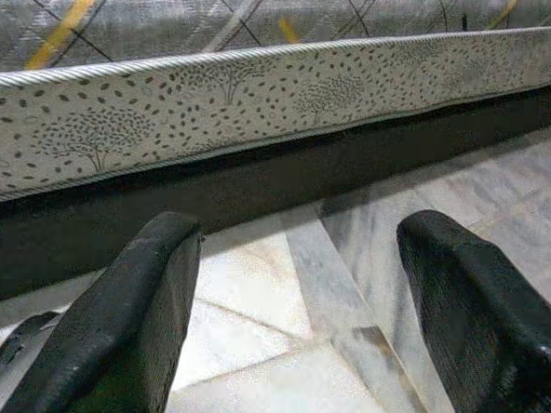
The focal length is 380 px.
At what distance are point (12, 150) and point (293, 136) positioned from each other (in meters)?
0.339

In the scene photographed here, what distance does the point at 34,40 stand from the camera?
0.282 m

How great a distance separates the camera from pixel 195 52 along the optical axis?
35.2 cm

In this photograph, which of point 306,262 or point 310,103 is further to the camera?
point 306,262

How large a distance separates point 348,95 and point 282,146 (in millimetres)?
116

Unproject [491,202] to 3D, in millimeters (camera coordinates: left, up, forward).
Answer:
(-512, 10, 902)

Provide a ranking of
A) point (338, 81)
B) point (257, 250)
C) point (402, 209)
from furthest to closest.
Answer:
1. point (402, 209)
2. point (257, 250)
3. point (338, 81)

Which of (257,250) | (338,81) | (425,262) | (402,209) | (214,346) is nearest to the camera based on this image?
(425,262)

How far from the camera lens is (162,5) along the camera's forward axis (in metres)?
0.318

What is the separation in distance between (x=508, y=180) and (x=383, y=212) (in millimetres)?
397

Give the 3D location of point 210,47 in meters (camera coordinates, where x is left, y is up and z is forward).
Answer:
(0.061, 0.150, 0.357)

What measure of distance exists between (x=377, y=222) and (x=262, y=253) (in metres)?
0.266

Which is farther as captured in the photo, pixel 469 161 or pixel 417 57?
pixel 469 161

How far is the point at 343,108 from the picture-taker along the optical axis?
1.780 ft

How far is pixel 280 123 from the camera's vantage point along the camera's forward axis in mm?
500

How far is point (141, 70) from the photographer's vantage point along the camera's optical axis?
0.333 m

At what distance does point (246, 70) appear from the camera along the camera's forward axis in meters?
0.388

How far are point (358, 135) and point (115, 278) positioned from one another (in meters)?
0.604

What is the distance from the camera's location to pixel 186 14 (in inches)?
12.99

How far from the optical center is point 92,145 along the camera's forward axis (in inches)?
14.85

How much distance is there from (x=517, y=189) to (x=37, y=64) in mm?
1029

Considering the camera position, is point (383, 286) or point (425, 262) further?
point (383, 286)

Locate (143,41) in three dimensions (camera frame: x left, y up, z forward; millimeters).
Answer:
(113, 142, 323)
